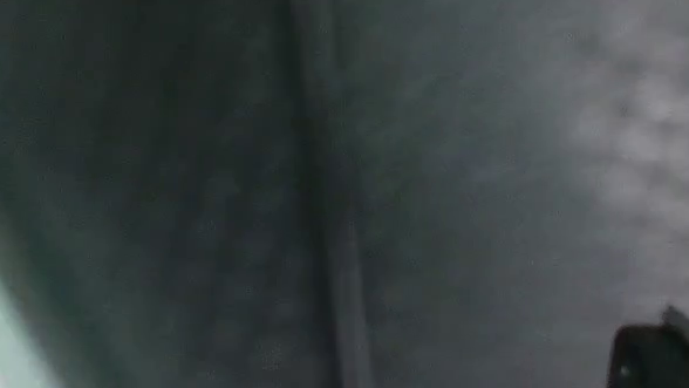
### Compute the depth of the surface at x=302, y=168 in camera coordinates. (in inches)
8.7 in

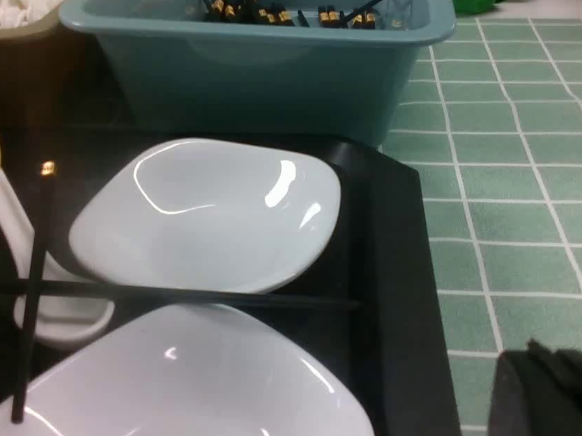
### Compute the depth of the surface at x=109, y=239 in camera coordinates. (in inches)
12.3 in

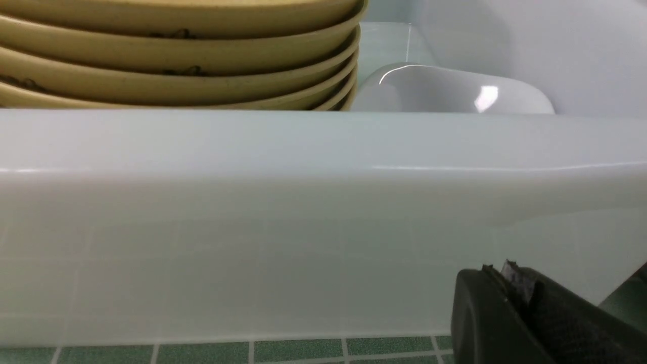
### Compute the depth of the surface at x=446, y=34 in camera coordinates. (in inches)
19.8 in

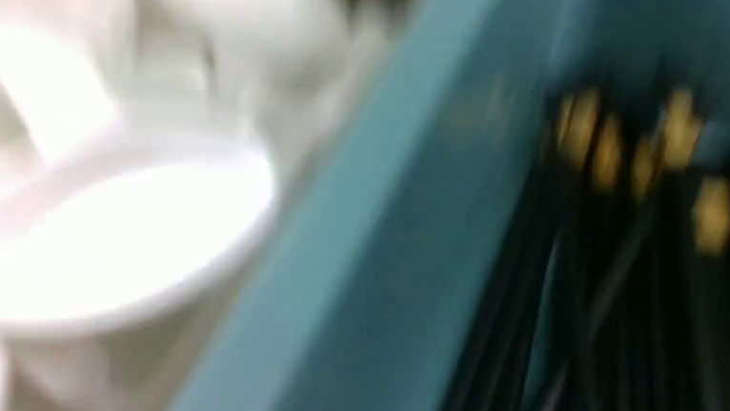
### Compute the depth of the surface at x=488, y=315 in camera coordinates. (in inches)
8.9 in

